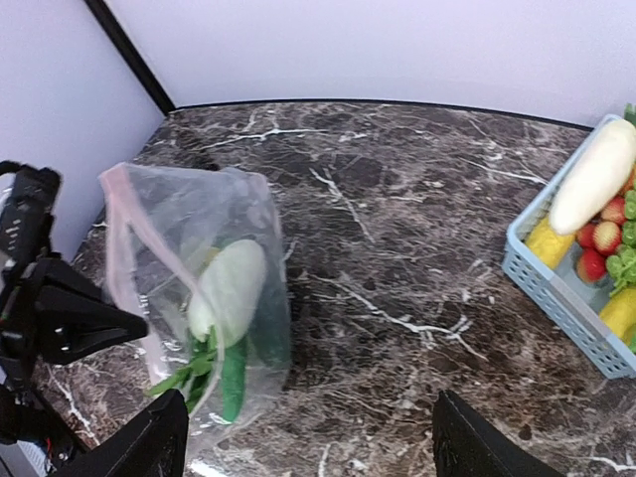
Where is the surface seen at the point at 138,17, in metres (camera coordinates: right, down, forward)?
(-0.374, -0.486, 0.574)

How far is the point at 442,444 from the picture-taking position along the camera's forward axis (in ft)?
0.272

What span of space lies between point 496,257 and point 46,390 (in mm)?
747

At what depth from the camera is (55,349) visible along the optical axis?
0.592 ft

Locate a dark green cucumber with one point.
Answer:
(235, 378)

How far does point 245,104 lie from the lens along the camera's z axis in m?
0.677

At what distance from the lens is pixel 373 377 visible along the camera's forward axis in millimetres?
339

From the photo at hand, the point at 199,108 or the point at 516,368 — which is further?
the point at 199,108

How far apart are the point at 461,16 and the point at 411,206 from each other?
0.302 m

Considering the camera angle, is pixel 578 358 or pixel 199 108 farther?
pixel 199 108

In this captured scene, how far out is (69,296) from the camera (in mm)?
179

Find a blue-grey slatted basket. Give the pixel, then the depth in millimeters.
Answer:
(566,288), 245 millimeters

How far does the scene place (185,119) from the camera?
72.5 cm

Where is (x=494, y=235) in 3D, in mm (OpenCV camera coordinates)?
(230, -5, 380)

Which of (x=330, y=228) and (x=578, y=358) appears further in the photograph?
(x=330, y=228)

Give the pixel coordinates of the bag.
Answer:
(190, 248)

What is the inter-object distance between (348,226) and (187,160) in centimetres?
37.3

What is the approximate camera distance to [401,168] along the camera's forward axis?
0.473 metres

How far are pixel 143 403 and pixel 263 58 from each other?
24.76 inches

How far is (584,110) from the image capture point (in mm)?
414
